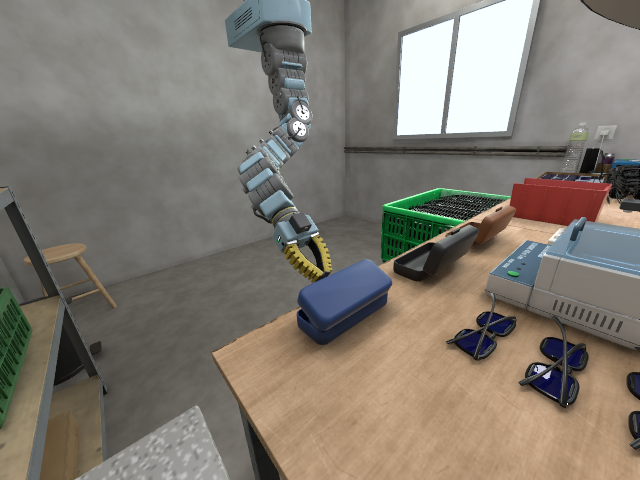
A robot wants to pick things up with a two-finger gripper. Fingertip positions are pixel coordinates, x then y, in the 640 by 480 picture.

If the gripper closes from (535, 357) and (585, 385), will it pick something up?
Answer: Yes

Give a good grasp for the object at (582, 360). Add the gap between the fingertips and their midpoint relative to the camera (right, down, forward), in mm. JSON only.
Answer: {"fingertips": [[545, 358], [575, 372]], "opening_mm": 31, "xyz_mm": [324, 169, 351]}

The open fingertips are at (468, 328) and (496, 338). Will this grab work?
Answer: Yes

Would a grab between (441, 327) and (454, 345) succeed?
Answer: No

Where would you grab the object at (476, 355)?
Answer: [[477, 325], [497, 339]]

